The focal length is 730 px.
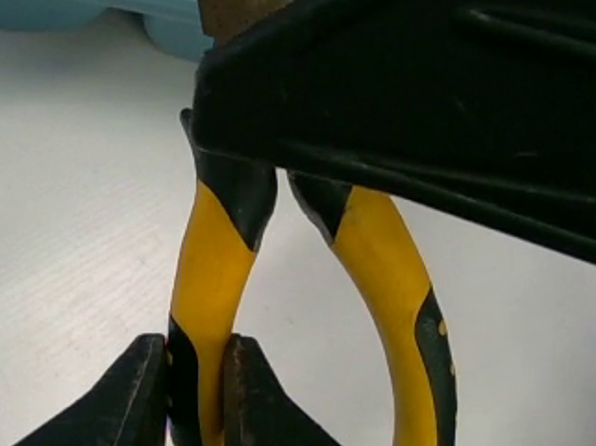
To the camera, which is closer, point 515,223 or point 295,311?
point 515,223

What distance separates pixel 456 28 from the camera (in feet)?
0.286

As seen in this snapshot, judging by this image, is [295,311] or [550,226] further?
[295,311]

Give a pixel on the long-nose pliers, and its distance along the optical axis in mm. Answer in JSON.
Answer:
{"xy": [211, 260], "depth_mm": 129}

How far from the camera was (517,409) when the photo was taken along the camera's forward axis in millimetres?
507

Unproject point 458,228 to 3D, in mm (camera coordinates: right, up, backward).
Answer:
(113, -5, -533)

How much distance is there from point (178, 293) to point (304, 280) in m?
0.313

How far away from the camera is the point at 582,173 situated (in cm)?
9.3

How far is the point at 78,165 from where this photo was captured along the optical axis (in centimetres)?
38.8

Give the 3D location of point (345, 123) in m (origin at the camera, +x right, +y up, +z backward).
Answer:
(0.006, 0.013, -0.094)

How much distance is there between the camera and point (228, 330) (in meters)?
0.135

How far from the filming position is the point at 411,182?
0.096 metres

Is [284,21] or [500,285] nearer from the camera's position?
[284,21]

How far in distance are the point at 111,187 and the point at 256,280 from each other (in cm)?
10.0

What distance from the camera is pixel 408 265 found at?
0.440 ft

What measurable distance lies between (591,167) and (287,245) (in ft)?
1.172

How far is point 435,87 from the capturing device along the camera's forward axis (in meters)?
0.091

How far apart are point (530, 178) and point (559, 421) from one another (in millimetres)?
482
